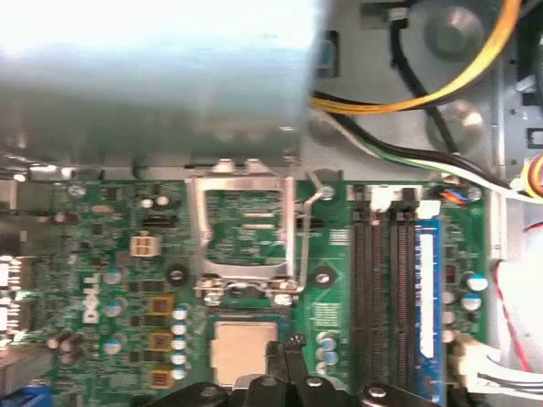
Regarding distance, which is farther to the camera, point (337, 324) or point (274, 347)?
point (337, 324)

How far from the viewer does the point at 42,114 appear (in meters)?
0.107

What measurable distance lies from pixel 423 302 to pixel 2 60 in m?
0.168

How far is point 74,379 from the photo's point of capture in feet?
0.606

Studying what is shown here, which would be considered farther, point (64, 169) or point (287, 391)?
point (64, 169)

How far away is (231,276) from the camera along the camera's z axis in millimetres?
179

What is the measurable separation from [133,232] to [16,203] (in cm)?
5.5

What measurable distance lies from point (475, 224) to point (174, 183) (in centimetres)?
15.4

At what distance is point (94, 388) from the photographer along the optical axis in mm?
184

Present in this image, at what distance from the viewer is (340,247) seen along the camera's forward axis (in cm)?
18.4

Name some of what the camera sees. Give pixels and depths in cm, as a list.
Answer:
- green motherboard (117, 227): 18.9 cm
- small silvery-grey square cpu (240, 351): 17.6 cm

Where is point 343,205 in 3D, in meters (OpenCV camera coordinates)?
(0.036, 0.001, 0.185)

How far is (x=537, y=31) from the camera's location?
173 mm

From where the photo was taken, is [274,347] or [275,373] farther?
[274,347]

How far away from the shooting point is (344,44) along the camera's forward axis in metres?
0.200

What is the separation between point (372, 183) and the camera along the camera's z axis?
185mm

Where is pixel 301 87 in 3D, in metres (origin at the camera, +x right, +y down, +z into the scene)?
(0.007, -0.026, 0.084)

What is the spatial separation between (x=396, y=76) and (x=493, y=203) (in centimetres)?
8.4
